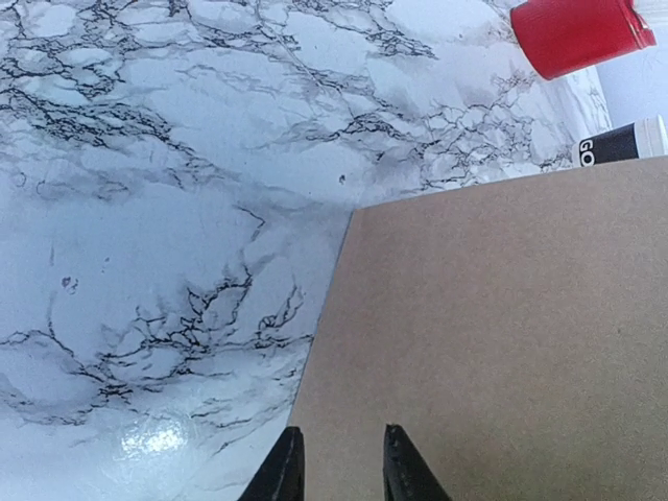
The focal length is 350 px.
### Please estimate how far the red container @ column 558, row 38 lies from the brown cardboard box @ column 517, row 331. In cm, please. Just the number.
38

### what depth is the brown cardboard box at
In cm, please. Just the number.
9

